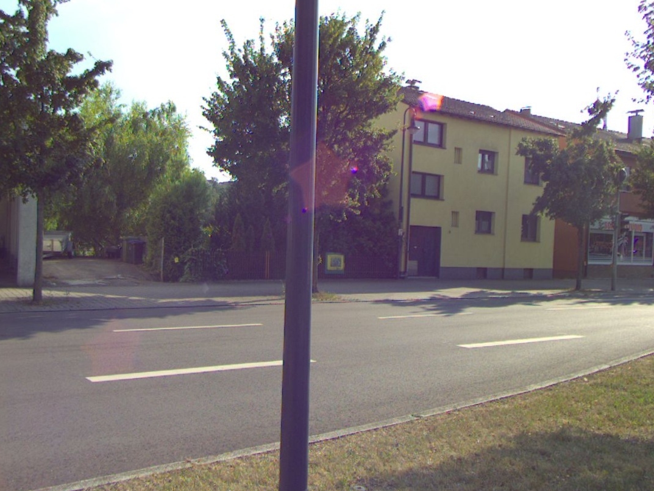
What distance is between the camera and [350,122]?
17587 millimetres

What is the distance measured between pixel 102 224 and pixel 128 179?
2677mm

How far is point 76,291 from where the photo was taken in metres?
14.8

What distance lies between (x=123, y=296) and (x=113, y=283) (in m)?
2.80

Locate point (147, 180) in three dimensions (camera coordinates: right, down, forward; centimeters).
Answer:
(-844, -292, 2735)

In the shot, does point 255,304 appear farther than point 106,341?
Yes

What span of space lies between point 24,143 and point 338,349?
944 cm

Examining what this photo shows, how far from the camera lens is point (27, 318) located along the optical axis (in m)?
10.5

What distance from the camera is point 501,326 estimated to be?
11799mm

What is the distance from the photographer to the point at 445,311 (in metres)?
14.4

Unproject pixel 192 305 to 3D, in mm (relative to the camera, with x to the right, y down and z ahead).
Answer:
(-3109, 1342, 13631)

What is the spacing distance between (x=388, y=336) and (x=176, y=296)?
6908 mm

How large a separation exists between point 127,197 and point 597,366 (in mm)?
23575

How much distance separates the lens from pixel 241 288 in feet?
58.6

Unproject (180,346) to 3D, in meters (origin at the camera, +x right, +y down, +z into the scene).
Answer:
(-2.09, 1.38, 8.34)

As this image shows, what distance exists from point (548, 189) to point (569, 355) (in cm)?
1789

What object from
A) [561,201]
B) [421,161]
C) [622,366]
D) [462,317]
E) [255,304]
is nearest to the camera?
[622,366]

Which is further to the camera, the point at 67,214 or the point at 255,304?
the point at 67,214

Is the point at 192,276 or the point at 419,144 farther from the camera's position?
the point at 419,144

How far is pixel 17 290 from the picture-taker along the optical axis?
14.6m

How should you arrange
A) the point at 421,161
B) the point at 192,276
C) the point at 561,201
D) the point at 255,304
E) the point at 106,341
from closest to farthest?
the point at 106,341 < the point at 255,304 < the point at 192,276 < the point at 561,201 < the point at 421,161

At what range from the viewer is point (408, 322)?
11983mm

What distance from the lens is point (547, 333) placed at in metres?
11.1
